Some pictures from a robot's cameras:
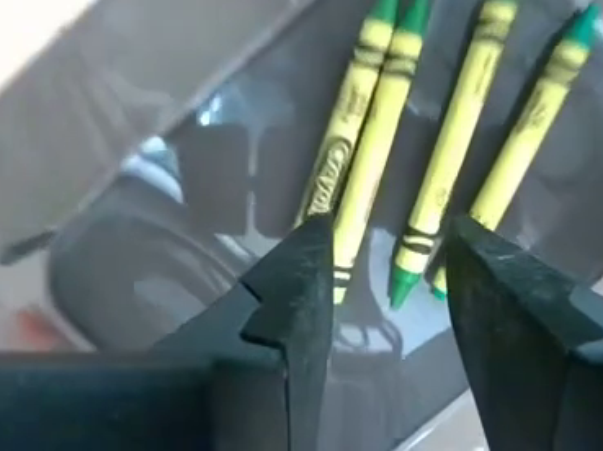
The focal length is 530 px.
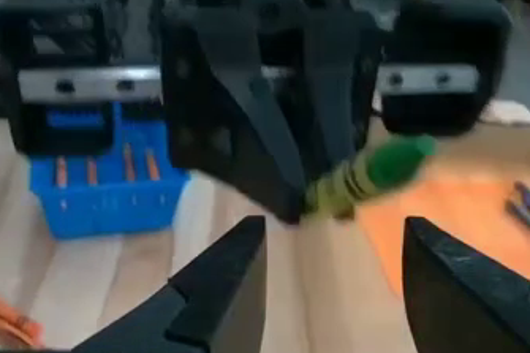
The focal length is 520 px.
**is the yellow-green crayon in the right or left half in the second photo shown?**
right

